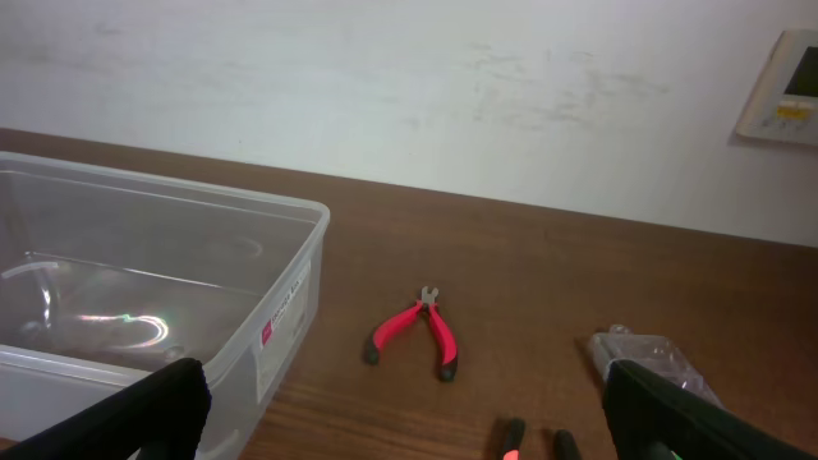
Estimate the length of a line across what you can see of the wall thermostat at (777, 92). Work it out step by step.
True span ≈ 11.7 cm
Edges: (777, 44), (777, 139)
Span in the image = 139 - 44 = 95 px
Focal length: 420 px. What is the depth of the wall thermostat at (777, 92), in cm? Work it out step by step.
Distance = focal length · true span / span in the image = 420 · 11.7 / 95 = 51.7 cm
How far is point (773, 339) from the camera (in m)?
0.399
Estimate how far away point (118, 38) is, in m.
0.597
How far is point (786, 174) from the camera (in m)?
0.549
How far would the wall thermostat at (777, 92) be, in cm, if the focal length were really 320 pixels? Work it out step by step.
Distance = focal length · true span / span in the image = 320 · 11.7 / 95 = 39.4 cm
